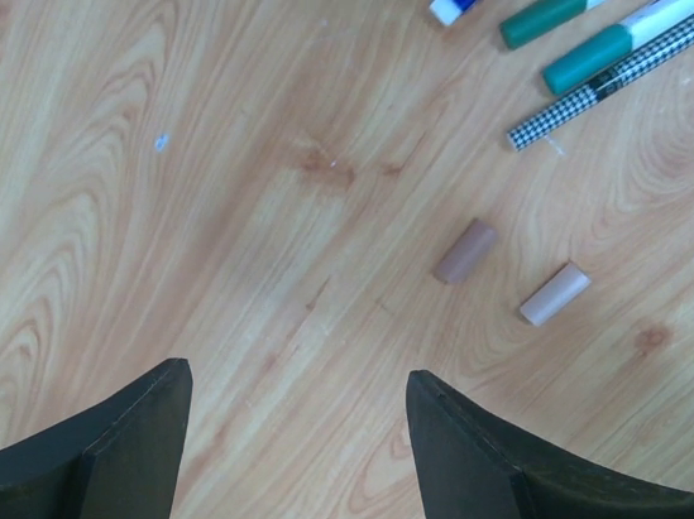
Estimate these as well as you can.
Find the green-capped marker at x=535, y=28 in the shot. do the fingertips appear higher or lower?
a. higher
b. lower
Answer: b
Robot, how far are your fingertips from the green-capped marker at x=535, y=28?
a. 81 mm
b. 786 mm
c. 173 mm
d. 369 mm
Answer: c
